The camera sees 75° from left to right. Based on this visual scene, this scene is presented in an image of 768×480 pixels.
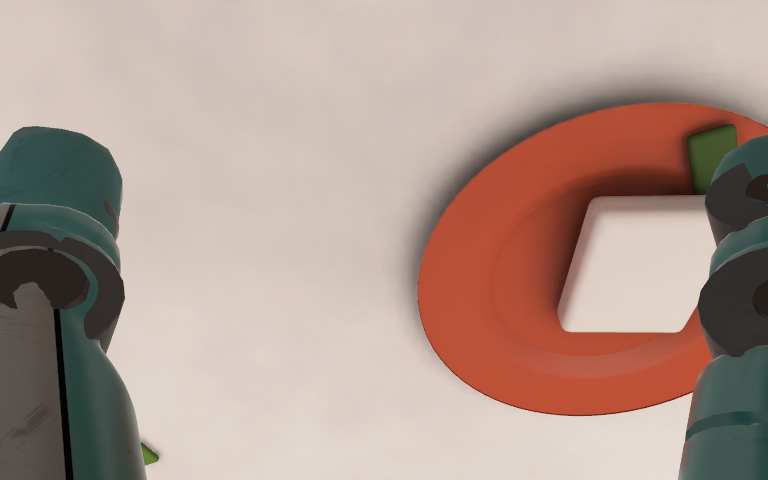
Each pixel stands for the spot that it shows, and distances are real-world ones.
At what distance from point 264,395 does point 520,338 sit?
26.9 centimetres

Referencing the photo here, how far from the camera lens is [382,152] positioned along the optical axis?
1.213 ft

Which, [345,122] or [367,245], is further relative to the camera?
[367,245]

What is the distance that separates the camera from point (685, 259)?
0.354 m

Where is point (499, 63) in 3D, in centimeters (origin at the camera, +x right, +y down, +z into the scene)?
(7.7, -11.7, 33.2)

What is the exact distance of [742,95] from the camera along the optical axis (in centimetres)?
33.7

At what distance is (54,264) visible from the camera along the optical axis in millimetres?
72

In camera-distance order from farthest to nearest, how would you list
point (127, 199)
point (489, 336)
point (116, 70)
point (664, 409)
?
point (664, 409), point (489, 336), point (127, 199), point (116, 70)

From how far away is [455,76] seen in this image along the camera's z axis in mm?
338

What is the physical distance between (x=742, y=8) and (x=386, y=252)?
289mm

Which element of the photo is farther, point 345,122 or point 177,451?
point 177,451

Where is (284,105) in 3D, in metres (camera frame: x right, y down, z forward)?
(-0.070, -0.095, 0.353)

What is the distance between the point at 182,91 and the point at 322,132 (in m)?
0.101

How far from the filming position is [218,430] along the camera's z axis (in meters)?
0.562

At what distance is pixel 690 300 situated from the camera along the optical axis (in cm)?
38.3

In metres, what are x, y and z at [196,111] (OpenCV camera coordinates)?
(-0.134, -0.092, 0.358)

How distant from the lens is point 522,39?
1.059 feet

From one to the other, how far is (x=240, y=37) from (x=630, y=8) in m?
0.248

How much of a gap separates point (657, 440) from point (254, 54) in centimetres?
55.0

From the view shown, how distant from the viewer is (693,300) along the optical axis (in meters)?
0.383

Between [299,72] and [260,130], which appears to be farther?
[260,130]

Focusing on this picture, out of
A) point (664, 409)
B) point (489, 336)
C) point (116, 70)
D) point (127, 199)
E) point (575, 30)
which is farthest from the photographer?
point (664, 409)

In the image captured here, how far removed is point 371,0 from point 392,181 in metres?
0.127
